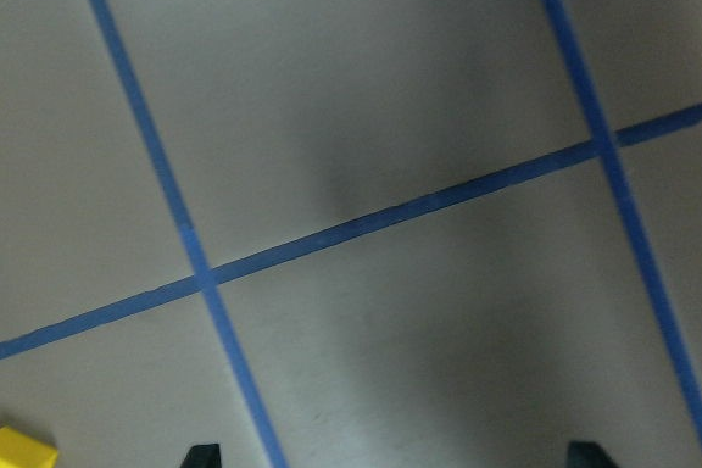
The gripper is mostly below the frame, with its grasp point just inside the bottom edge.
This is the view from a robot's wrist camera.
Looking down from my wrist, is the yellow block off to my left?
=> Yep.
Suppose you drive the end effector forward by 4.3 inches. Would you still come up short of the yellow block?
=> Yep.
